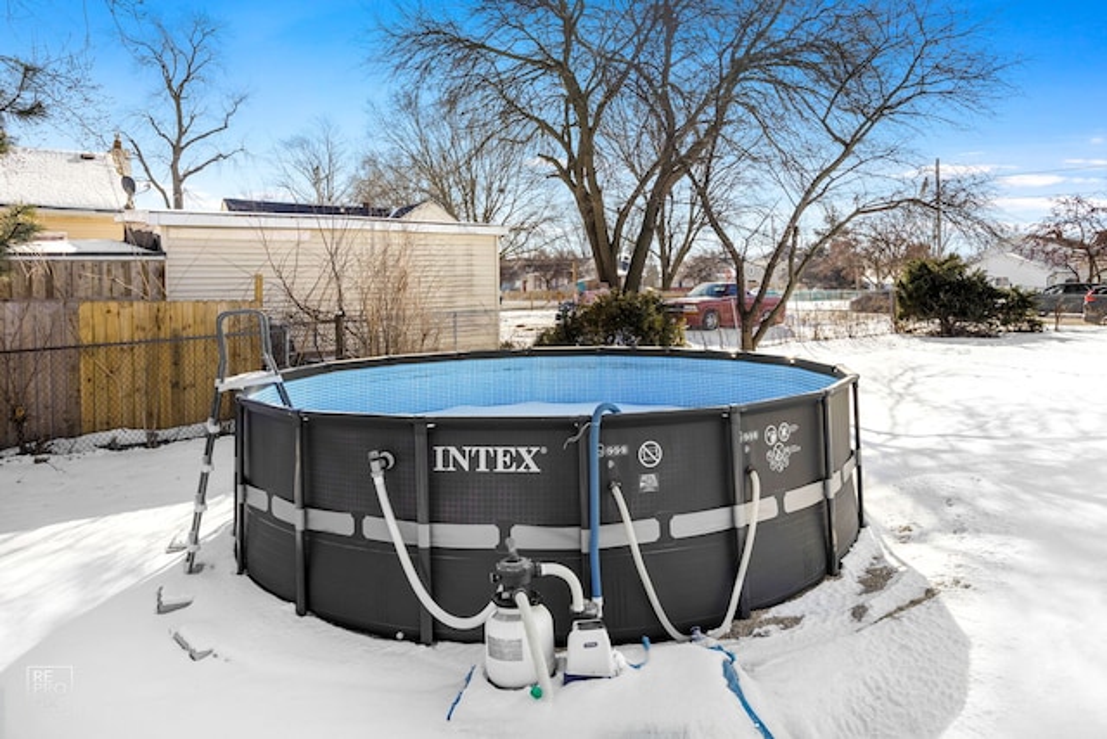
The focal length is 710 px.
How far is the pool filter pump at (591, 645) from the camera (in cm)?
243.6
